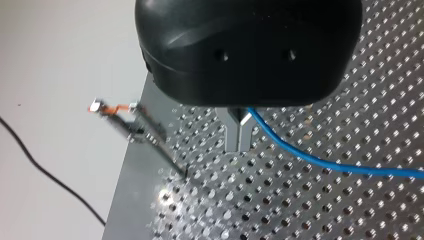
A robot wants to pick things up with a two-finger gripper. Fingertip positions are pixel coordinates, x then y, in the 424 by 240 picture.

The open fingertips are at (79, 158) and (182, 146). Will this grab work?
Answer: No

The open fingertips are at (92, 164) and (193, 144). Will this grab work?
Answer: No

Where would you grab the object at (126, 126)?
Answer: [[84, 129], [180, 114]]

